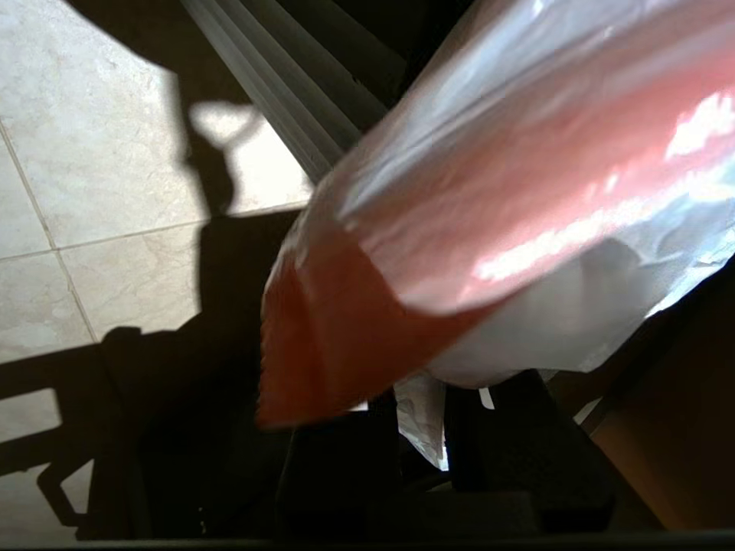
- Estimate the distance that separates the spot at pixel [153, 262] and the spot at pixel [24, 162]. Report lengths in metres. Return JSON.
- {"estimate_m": 0.129}
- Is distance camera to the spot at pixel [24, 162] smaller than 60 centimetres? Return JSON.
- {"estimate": true}
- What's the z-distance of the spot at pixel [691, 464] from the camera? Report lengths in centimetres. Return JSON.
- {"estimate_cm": 112.5}
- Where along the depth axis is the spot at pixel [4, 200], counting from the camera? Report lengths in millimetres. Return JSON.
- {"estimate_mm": 343}
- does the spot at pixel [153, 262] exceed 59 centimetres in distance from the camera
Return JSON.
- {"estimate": false}
